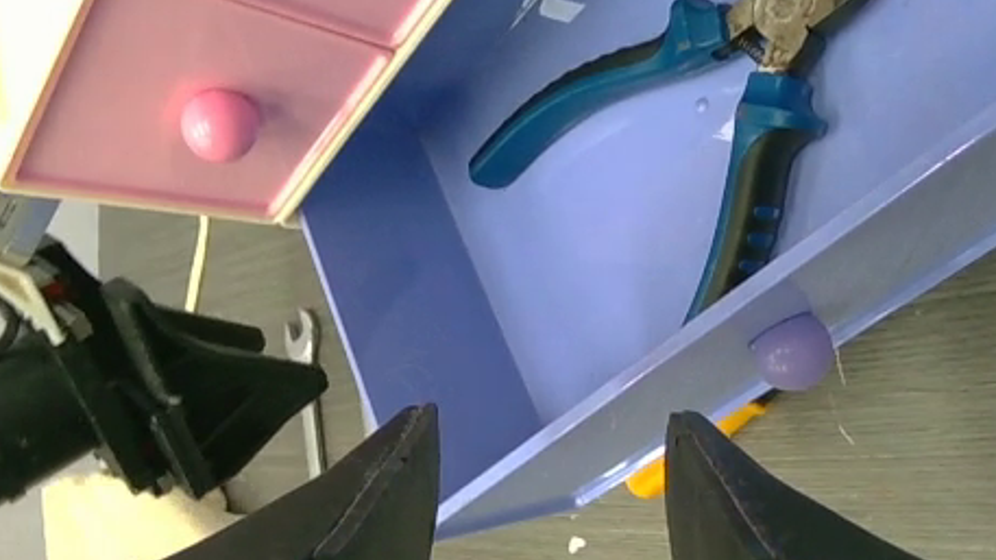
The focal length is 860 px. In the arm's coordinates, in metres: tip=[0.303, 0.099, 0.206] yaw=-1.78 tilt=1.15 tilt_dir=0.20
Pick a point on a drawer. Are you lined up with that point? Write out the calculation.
Drawer: pixel (160, 44)
Spot straight below the gripper: (932, 423)
Gap right in the picture ≈ -0.097 m
Gap up in the picture ≈ 0.090 m
Picture right, in the arm's axes = (cos(yaw), sin(yaw)) = (cos(-1.78), sin(-1.78)) = (-0.208, -0.978)
Picture up, in the arm's axes = (-sin(yaw), cos(yaw)) = (0.978, -0.208)
Move = gap right × picture right + gap up × picture up = -0.097 × (-0.208, -0.978) + 0.090 × (0.978, -0.208) = (0.108, 0.076) m
Goal = tip + move = (0.303, 0.099) + (0.108, 0.076) = (0.411, 0.175) m
Distance to move = √(0.108² + 0.076²) = 0.132 m
Lined up (within 0.02 m)? 0.132 ≥ 0.02, so no
